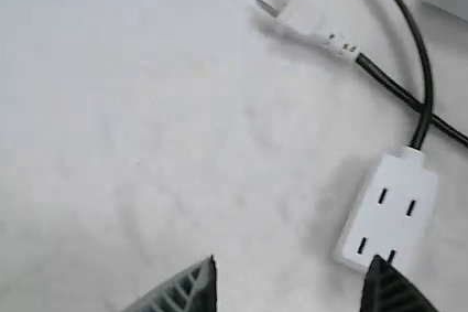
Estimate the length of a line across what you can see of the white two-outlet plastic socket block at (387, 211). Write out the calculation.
Physical size ≈ 2.7 cm
Opposite edges: (356, 200), (426, 225)
Size in the image = √((426 - 356)² + (225 - 200)²) = 74 px
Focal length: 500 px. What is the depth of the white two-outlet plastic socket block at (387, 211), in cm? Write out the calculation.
Depth = focal length × physical size / size in the image = 500 × 2.7 / 74 = 18.2 cm
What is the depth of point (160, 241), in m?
0.206
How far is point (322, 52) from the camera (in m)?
0.204
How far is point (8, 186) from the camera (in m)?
0.214
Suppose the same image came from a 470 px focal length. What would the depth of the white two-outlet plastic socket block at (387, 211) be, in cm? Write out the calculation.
Depth = focal length × physical size / size in the image = 470 × 2.7 / 74 = 17.1 cm
